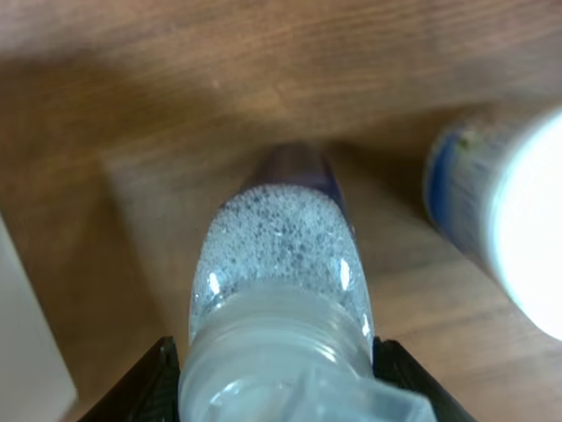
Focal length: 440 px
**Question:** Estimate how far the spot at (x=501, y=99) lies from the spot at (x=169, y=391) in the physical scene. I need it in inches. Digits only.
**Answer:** 7.5

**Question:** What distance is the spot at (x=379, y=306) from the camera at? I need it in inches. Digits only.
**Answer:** 8.8

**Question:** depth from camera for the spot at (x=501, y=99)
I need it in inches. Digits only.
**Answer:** 7.8

